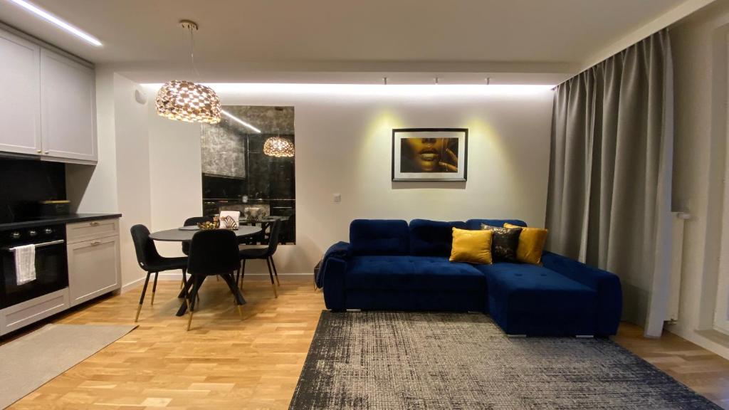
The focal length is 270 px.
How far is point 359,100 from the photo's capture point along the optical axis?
3.73 m

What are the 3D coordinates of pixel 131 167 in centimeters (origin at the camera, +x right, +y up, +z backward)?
(-302, 48, -348)

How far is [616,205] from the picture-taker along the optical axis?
259cm

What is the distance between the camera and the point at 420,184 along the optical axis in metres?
3.79

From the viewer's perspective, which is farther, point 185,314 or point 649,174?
point 185,314

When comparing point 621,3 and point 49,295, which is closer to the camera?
point 621,3

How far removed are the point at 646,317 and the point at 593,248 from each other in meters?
0.79

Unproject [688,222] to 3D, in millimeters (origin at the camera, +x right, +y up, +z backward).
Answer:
(2846, -153, -2363)

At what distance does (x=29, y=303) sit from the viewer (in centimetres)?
242

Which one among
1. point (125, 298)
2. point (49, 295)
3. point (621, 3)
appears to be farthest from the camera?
point (125, 298)

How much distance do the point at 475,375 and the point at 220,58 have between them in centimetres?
394

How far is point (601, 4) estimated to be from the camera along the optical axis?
2168 mm

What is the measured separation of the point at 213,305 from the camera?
3018 millimetres

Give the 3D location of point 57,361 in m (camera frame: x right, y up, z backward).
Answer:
(-2.32, -1.19, -2.03)

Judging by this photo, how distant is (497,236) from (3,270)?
15.4 ft

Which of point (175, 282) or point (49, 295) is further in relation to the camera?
point (175, 282)

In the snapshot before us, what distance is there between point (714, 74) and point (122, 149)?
6.01 metres

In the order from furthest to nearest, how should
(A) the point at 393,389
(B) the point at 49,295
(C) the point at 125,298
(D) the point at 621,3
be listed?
(C) the point at 125,298
(B) the point at 49,295
(D) the point at 621,3
(A) the point at 393,389

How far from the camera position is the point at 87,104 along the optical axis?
317cm

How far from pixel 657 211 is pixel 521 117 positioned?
192 cm

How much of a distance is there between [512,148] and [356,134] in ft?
7.16

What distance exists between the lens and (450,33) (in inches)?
102

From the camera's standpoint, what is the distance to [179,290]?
137 inches
